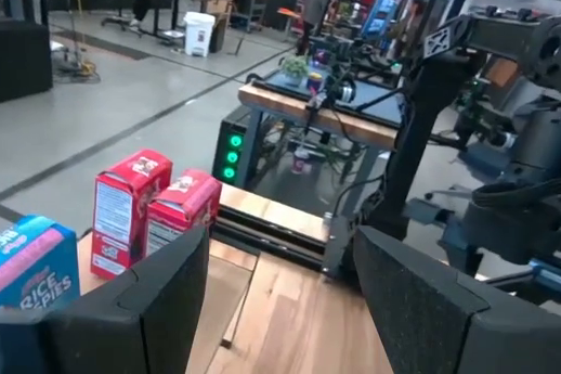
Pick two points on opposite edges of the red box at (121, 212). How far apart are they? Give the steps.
True span: about 13.8 cm
Opposite edges: (100, 277), (143, 149)
Apparent span = sqrt((143 - 100)^2 + (277 - 149)^2) = 135 px
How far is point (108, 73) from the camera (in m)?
4.115
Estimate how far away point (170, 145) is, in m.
2.900
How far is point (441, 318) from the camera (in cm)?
6.5
